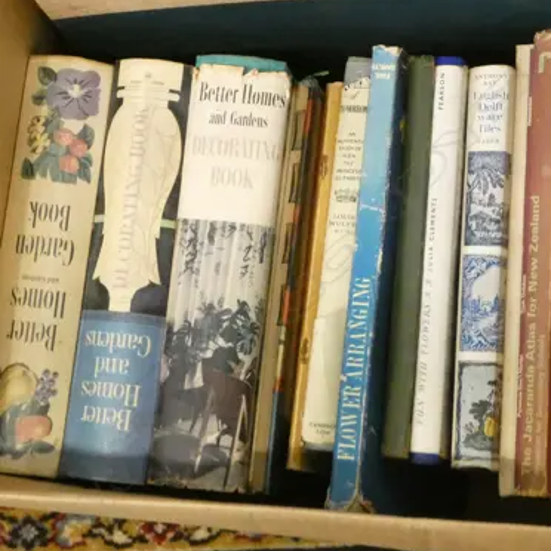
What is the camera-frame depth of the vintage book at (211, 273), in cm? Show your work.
Edges: (244, 55), (197, 490)
Physical size parallel to the image plane ≈ 28.3 cm
Size in pixels = √((244 − 197)² + (490 − 55)²) = 438 px
Focal length ≈ 1820 px
Depth = focal length × physical size / size in pixels = 1820 × 28.3 / 438 = 117.6 cm
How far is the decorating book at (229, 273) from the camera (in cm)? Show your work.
Edges: (243, 57), (196, 489)
Physical size parallel to the image plane ≈ 28.1 cm
Size in pixels = √((243 − 196)² + (489 − 57)²) = 435 px
Depth = focal length × physical size / size in pixels = 1820 × 28.1 / 435 = 117.6 cm
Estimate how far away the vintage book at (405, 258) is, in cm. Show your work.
Edges: (423, 56), (395, 457)
Physical size parallel to the image plane ≈ 26.1 cm
Size in pixels = √((423 − 395)² + (457 − 56)²) = 402 px
Depth = focal length × physical size / size in pixels = 1820 × 26.1 / 402 = 118.2 cm
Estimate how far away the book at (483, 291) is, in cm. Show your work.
Edges: (493, 64), (472, 467)
Physical size parallel to the image plane ≈ 26.3 cm
Size in pixels = √((493 − 472)² + (467 − 64)²) = 404 px
Depth = focal length × physical size / size in pixels = 1820 × 26.3 / 404 = 118.5 cm
